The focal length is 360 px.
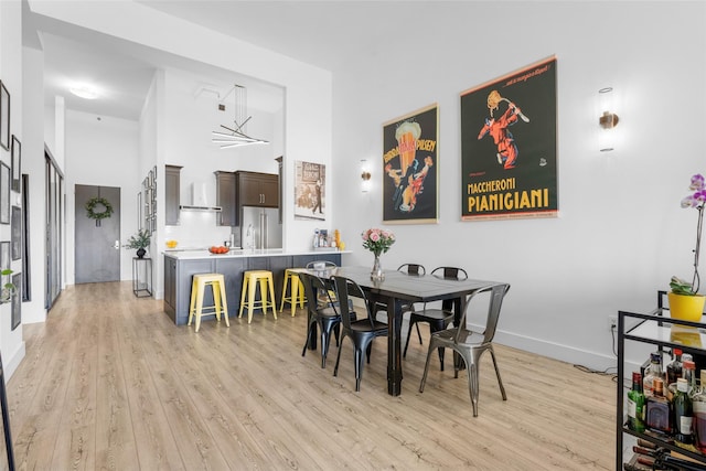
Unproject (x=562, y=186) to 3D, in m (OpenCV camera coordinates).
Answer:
(1.91, -0.44, 3.32)

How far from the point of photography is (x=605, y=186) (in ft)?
10.0

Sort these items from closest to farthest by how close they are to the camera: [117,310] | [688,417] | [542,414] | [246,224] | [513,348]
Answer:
[688,417]
[542,414]
[513,348]
[117,310]
[246,224]

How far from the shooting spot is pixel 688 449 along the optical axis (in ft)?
4.40

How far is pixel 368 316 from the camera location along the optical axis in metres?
3.02

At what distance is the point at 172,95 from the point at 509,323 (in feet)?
22.9

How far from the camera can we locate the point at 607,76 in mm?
3035

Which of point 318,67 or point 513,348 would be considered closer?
point 513,348

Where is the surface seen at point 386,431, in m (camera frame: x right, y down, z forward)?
(0.20, 1.17, 2.17)

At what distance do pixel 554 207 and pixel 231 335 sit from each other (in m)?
3.65

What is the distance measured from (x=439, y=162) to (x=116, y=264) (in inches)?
330

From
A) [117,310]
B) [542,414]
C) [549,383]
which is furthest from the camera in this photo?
[117,310]

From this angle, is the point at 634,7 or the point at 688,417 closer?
the point at 688,417

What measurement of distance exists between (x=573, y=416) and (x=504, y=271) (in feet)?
5.46

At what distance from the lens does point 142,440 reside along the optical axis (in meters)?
2.07

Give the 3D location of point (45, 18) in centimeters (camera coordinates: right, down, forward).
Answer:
(-333, -236, 394)

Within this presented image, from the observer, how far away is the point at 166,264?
5.39 meters

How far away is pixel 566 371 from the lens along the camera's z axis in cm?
308

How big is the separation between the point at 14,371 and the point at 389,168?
14.8 ft

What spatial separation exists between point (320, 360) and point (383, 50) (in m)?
4.33

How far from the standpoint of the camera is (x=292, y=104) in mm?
5949

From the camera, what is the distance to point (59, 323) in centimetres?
474

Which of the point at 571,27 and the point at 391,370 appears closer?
the point at 391,370
